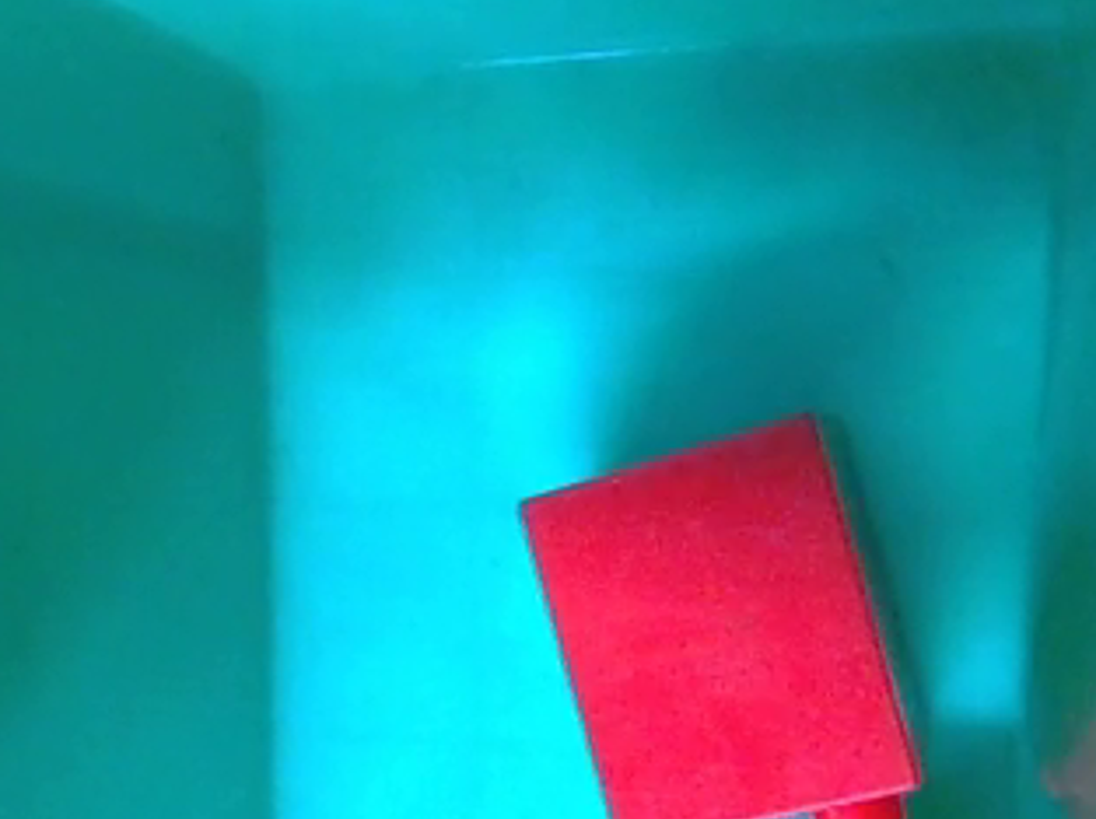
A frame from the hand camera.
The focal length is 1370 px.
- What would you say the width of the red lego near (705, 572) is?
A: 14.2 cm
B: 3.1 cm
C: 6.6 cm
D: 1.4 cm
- B
